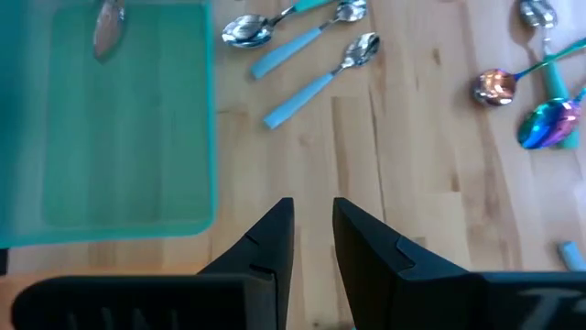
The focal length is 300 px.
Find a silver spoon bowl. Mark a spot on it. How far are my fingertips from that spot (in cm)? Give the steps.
Where the fingertips would meet: pixel (321, 215), depth ≈ 10.9 cm
Silver spoon bowl: pixel (108, 28), depth ≈ 30.8 cm
Forward = object depth - fingertip depth = 30.8 - 10.9 = 19.9 cm
Right of the fingertips ≈ -20.2 cm
Down from the fingertips ≈ -15.9 cm
Total distance = √(forward² + right² + down²) = √(19.9² + (-20.2)² + (-15.9)²) = 32.5 cm
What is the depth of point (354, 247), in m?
0.083
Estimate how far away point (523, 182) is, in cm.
32.4
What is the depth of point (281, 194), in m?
0.302
